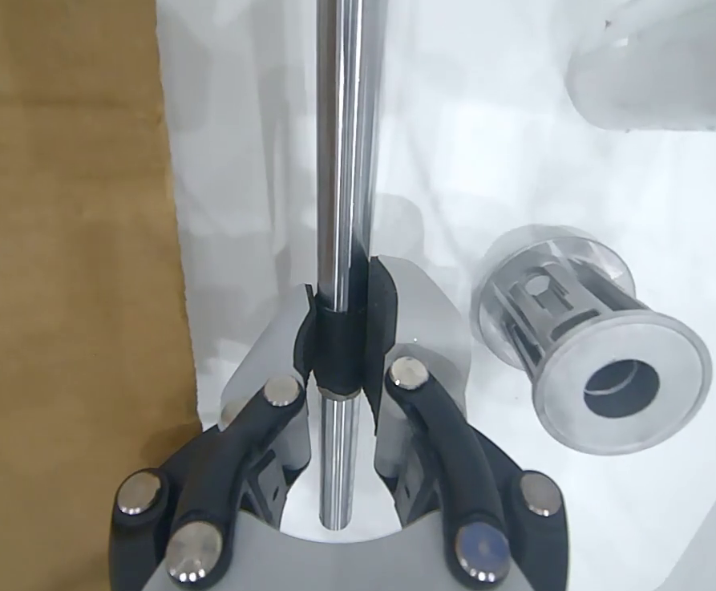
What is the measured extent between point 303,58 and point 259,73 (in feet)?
0.06

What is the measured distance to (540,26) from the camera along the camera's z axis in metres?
0.12

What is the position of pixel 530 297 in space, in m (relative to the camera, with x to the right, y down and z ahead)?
(0.061, 0.002, 0.138)

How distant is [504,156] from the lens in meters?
0.14

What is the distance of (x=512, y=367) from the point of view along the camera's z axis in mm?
180

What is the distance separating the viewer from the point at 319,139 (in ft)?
0.31

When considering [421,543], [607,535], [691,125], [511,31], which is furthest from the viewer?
[607,535]

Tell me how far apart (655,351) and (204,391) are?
0.20 meters

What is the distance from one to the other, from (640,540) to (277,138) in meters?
0.28

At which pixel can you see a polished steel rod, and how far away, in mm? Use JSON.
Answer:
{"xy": [344, 87], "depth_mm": 87}

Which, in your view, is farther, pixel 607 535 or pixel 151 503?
pixel 607 535

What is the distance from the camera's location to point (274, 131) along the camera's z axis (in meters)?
0.15

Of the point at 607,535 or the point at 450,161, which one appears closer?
the point at 450,161

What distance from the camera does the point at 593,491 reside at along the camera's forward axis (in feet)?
0.66

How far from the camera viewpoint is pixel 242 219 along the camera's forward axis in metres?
0.17

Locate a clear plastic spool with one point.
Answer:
(591, 359)

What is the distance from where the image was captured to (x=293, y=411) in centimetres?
8.4

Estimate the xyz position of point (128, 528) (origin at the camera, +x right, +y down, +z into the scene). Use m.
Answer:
(-0.040, 0.041, 0.069)

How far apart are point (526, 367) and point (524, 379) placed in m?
0.06
